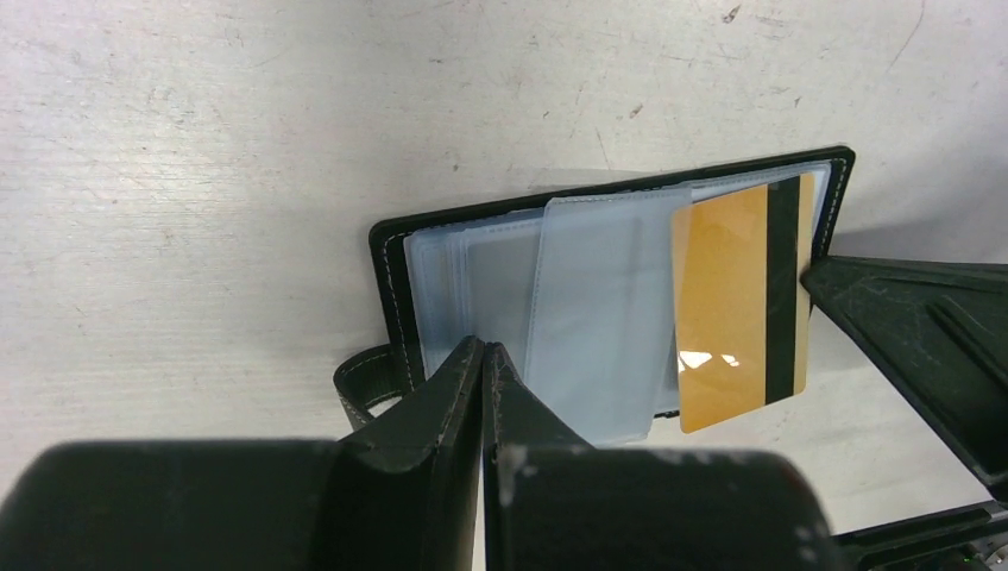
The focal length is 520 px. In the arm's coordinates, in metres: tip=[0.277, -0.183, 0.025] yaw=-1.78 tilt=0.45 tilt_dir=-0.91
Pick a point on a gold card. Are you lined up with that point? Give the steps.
Gold card: pixel (743, 231)
Spot straight below the gripper: (475, 332)
Gap right in the picture ≈ 0.090 m
Gap up in the picture ≈ 0.022 m
Picture right, in the arm's axes = (cos(yaw), sin(yaw)) = (cos(-1.78), sin(-1.78)) = (-0.208, -0.978)
Picture up, in the arm's axes = (-sin(yaw), cos(yaw)) = (0.978, -0.208)
Move = gap right · picture right + gap up · picture up = 0.090 · (-0.208, -0.978) + 0.022 · (0.978, -0.208) = (0.003, -0.093) m
New position = tip + move = (0.277, -0.183) + (0.003, -0.093) = (0.280, -0.276) m
Length of the move = √(0.003² + (-0.093)²) = 0.093 m
Lined up (within 0.02 m)? 0.093 ≥ 0.02, so no
